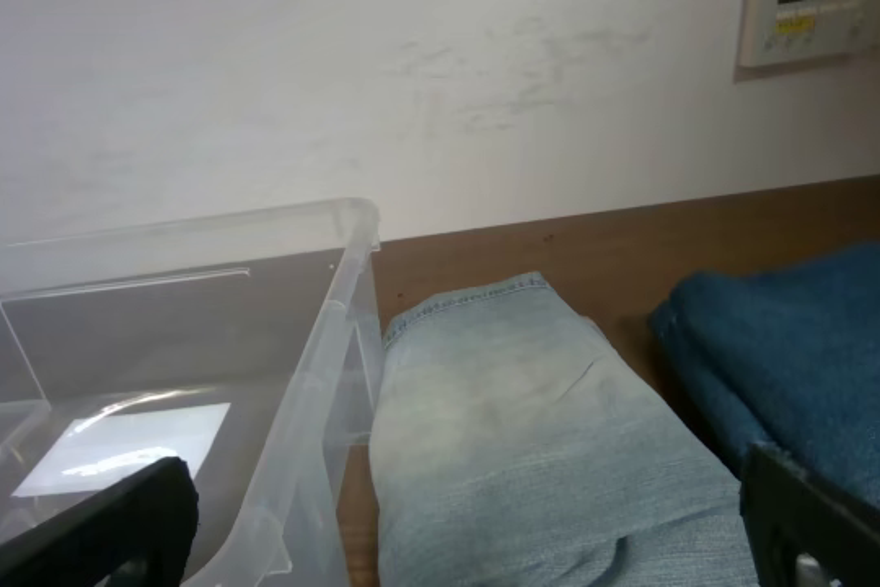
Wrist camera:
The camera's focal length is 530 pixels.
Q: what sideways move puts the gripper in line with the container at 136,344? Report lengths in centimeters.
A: 23.5 centimeters to the left.
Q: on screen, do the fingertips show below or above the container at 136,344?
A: The fingertips appear below the container at 136,344 in the picture.
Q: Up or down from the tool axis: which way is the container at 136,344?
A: In the tool frame, pointing straight at the container at 136,344 requires the gripper to move down.
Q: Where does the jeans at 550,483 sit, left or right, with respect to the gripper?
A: Should be right.
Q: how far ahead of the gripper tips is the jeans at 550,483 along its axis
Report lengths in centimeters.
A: 11.5 centimeters more.
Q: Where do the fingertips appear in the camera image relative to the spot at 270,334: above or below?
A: The fingertips appear below the spot at 270,334 in the camera image.
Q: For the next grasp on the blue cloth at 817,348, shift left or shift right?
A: It's right for the blue cloth at 817,348.
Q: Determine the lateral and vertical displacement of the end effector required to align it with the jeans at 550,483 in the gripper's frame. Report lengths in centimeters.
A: To center the jeans at 550,483 on the tool axis, the gripper moves 4.8 centimeters to the right and 11.2 centimeters down.
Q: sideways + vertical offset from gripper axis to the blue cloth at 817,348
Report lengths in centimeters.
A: Move the gripper 20.1 centimeters to the right and 7.5 centimeters down.
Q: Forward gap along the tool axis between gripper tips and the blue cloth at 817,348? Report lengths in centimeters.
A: 17.6 centimeters along the approach axis.
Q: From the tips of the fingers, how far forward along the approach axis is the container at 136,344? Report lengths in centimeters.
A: Close to 27.0 centimeters.
